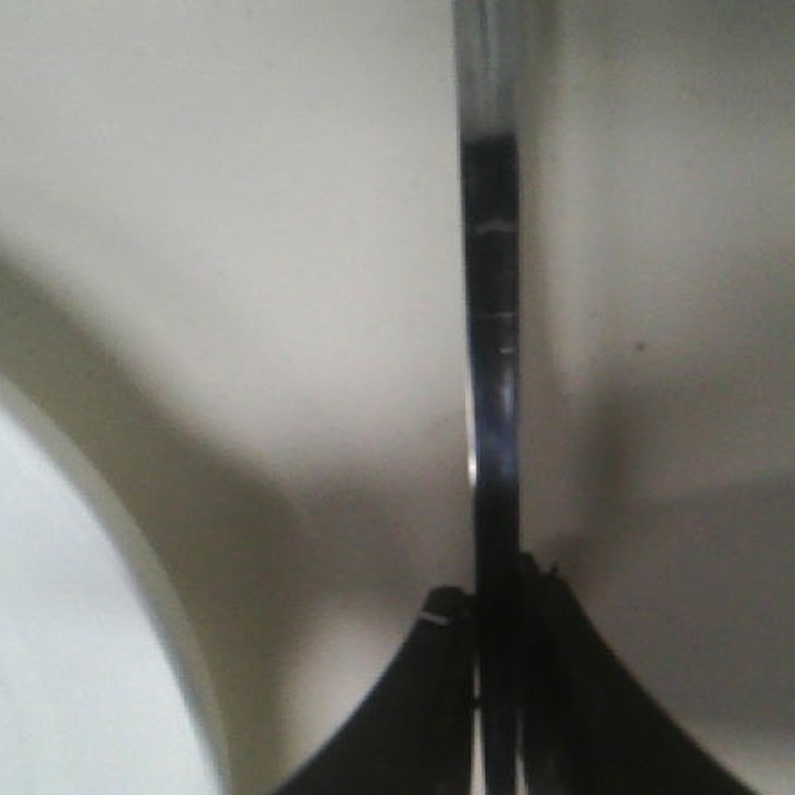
To grasp the plate at (67,747), the jaws have to slide left.
The gripper's vertical error to the plate at (67,747), expressed in its own frame, is 1.2 inches down.
The camera sees the plate at (67,747) at a depth of 5.6 inches.
